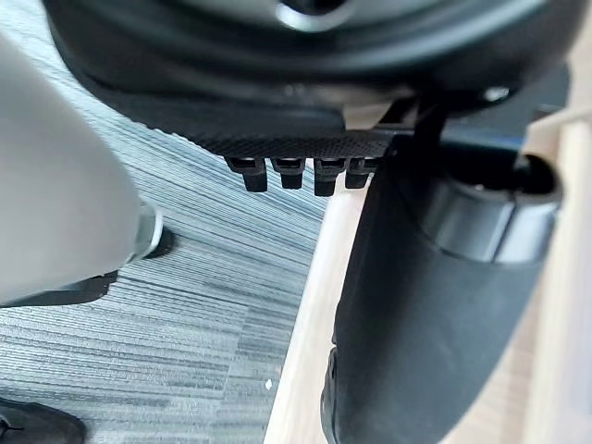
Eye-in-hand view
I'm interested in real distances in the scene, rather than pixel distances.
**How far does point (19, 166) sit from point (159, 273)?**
approximately 43.0 cm

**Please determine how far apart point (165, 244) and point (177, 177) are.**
approximately 12.7 cm

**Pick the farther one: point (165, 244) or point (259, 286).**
point (259, 286)

